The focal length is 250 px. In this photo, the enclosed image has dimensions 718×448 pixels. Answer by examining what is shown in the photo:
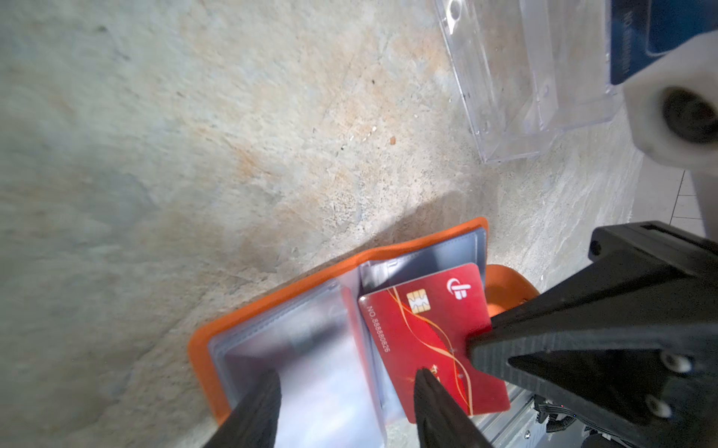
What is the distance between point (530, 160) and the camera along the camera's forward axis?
20.4 centimetres

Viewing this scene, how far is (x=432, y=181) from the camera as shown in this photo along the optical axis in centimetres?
14.0

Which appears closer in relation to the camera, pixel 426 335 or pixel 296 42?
pixel 296 42

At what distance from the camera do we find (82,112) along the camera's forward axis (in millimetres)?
62

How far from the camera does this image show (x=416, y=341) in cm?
11.9

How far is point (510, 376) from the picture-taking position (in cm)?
11.4

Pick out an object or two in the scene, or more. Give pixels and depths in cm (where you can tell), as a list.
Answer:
- clear acrylic rack (524, 97)
- red plastic credit card (427, 329): 11.7 cm

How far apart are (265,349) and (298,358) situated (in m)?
0.015

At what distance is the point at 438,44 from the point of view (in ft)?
0.407

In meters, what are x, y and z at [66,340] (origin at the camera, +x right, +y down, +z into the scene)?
(-0.076, 0.026, 0.068)

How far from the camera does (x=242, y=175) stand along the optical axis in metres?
0.085

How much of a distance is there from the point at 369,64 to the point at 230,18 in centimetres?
5.3

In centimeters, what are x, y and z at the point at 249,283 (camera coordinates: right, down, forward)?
(-3.6, 1.5, 9.3)

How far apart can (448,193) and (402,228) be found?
0.137 feet

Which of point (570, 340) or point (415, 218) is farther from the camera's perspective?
point (415, 218)

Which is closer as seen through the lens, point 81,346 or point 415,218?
point 81,346

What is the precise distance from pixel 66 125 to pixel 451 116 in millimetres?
154

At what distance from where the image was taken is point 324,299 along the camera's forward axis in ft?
0.341
